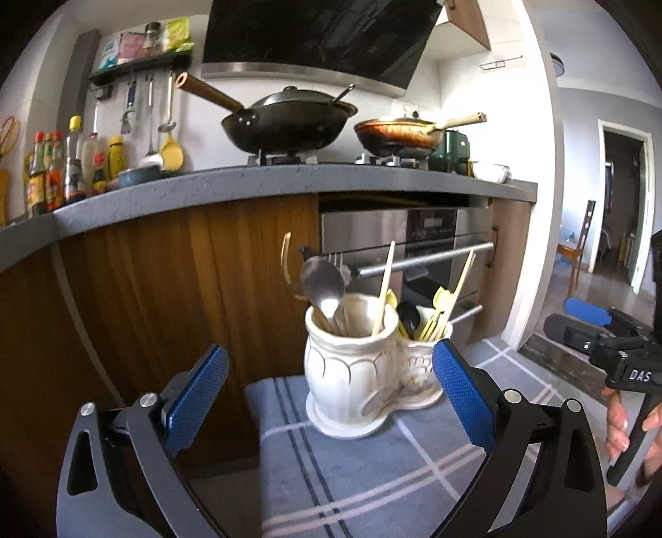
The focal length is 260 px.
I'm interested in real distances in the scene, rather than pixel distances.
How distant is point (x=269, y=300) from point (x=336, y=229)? 174 mm
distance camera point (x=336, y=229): 456 mm
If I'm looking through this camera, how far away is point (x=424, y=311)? 300 mm
